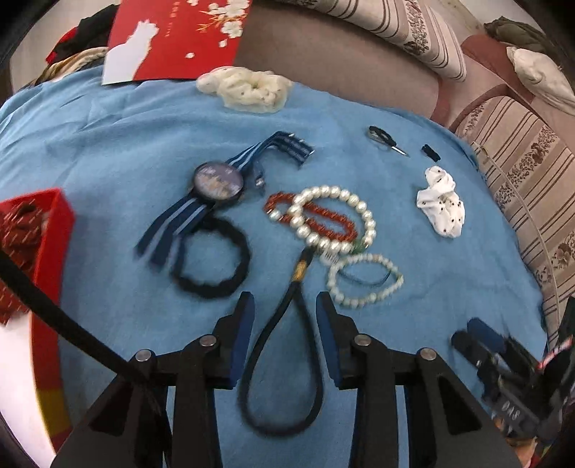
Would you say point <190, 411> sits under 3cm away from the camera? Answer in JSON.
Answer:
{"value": false}
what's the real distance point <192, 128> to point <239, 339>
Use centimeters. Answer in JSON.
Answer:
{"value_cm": 19.0}
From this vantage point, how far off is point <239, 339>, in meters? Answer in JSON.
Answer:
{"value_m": 0.087}
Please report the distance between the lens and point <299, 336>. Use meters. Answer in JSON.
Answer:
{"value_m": 0.118}
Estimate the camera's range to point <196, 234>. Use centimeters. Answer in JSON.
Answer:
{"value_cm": 13.2}
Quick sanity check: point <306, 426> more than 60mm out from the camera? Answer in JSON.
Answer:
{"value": true}
